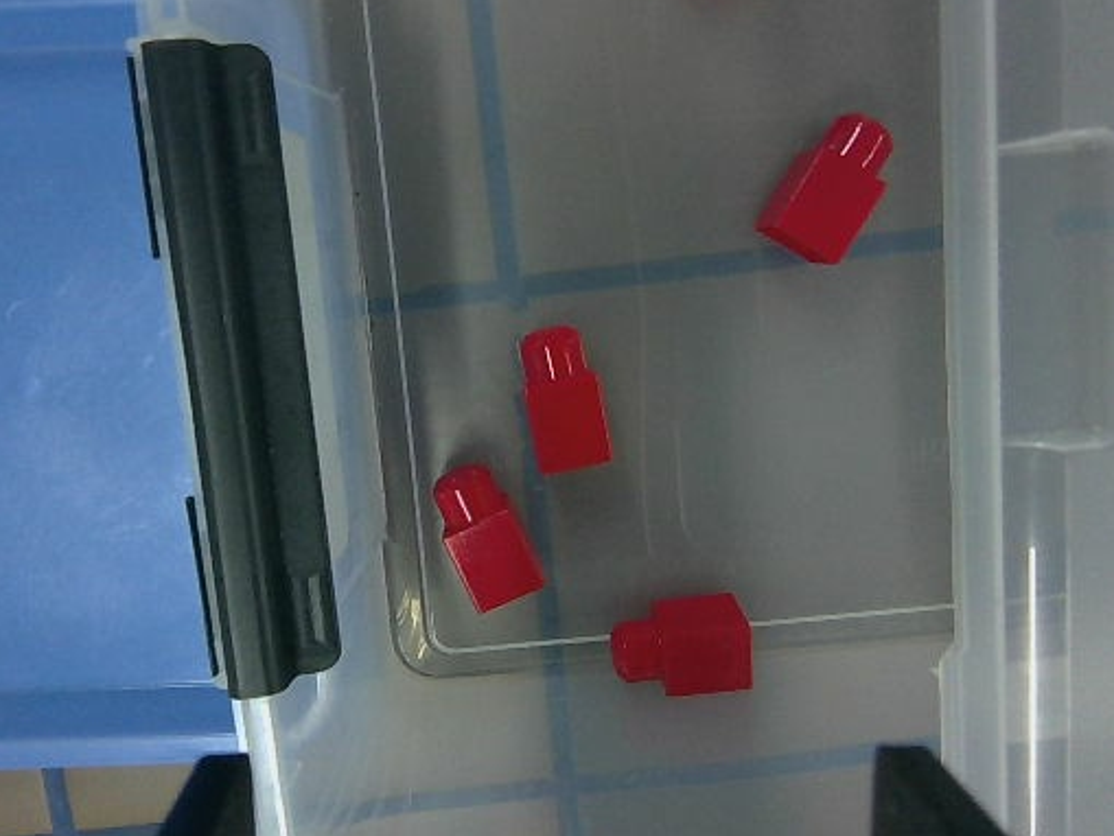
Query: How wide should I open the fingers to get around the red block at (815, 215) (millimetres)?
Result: 36mm.
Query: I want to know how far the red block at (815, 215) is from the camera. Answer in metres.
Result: 0.397m.
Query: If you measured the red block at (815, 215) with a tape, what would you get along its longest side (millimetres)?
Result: 58mm.
